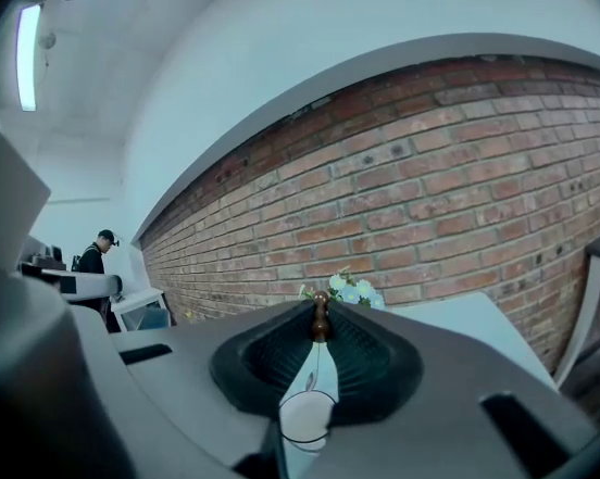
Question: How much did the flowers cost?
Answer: Can't tell from the photo.

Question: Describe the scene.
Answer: A gripper with dark, ribbed fingers is in front of a brick wall, with a glossy brown knobbed object at its fingertips. Pale flowers and a white table are just beyond it. On the left, a person in a dark cap and dark clothes stands near a white table, and a bright light hangs above.

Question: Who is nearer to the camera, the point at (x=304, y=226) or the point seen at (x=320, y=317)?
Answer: the point seen at (x=320, y=317)

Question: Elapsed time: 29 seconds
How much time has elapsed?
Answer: 29 seconds

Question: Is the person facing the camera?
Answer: No, they are side-on.

